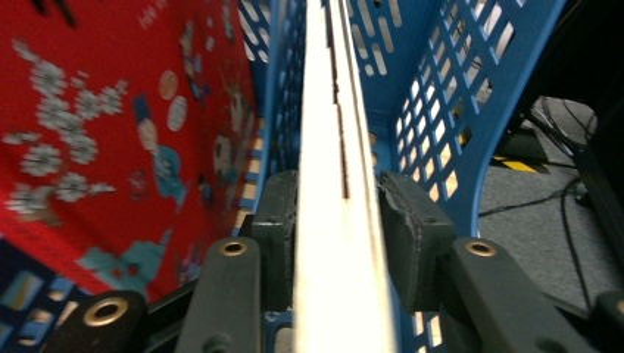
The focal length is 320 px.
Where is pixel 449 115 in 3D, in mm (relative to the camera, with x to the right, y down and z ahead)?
(68, -30, 157)

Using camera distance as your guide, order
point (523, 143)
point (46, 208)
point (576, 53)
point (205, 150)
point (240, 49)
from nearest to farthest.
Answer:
point (46, 208) < point (205, 150) < point (240, 49) < point (576, 53) < point (523, 143)

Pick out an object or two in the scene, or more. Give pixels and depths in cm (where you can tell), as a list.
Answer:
- book [331,111]
- red cover [111,147]: 8.8 cm

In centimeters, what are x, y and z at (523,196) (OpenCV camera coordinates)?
(70.0, 6.6, 104.7)

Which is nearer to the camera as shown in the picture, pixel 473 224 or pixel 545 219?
pixel 473 224

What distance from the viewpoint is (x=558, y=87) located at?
1089 millimetres

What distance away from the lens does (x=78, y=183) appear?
7.7 cm

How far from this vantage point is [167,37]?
0.114m

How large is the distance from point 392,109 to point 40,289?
0.809ft

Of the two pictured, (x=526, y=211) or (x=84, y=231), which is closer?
(x=84, y=231)

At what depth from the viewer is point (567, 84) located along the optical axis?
1079mm

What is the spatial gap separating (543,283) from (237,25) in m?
1.032

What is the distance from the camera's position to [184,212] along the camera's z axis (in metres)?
0.135

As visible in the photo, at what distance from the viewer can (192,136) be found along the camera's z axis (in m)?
0.139

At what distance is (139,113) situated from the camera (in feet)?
0.327

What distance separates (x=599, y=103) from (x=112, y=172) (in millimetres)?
1466

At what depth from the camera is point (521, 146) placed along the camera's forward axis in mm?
1176

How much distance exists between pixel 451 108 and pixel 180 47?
0.412 ft
